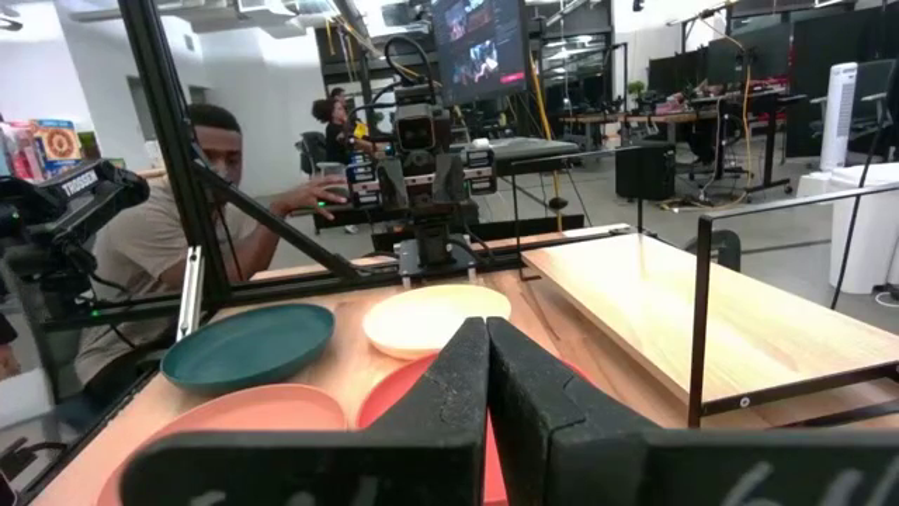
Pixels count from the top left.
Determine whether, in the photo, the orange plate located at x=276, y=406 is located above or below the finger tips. The orange plate located at x=276, y=406 appears below the finger tips in the photo.
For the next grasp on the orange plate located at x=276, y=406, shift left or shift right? The side of the gripper that the orange plate located at x=276, y=406 is on is the left.
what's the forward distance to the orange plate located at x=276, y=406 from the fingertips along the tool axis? Counting only the direction the gripper points, the orange plate located at x=276, y=406 is ahead of the jaw tips by 0.275 metres.
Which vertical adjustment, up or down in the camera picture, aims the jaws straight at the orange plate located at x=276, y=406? To aim directly at the orange plate located at x=276, y=406, the end effector must shift, in its own camera frame, down.
